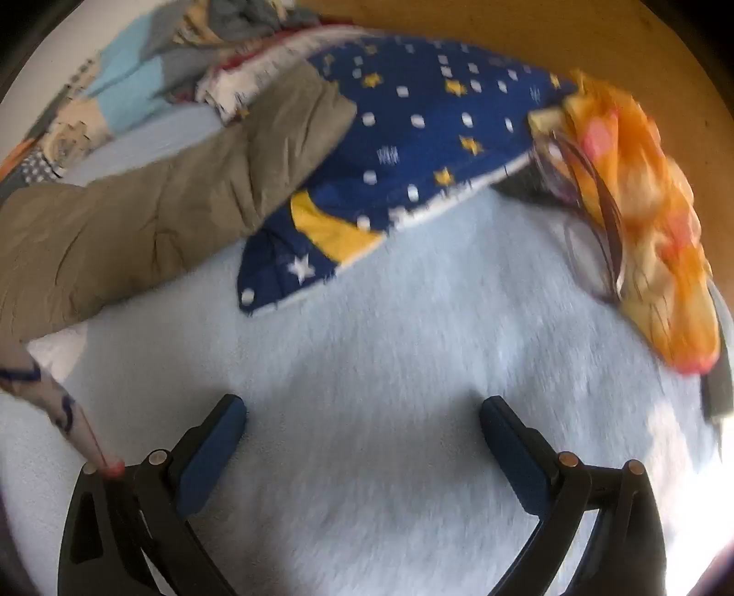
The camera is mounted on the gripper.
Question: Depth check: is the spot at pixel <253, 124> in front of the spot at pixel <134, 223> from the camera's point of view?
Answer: no

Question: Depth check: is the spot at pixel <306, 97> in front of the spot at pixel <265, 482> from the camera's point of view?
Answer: no

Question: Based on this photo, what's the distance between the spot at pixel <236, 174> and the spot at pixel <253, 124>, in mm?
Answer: About 56 mm.

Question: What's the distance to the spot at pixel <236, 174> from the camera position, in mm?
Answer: 149 mm or so.

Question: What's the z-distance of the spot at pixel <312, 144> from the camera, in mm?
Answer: Roughly 146 mm.

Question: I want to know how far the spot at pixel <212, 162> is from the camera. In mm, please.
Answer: Depth: 160 mm.

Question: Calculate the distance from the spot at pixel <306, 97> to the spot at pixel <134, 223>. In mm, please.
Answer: approx 143 mm

